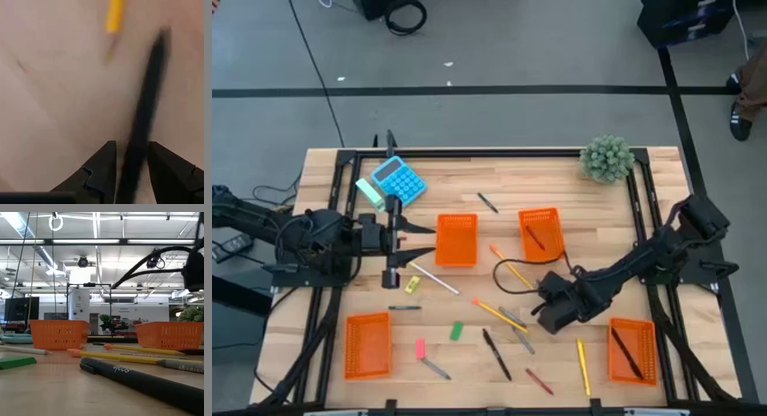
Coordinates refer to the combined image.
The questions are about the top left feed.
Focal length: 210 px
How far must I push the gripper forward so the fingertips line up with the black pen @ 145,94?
Approx. 0.4 inches
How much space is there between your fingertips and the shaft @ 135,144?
Approx. 0.1 inches
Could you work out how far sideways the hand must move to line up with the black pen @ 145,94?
Right 0.2 inches
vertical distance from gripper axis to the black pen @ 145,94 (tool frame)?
Up 1.1 inches
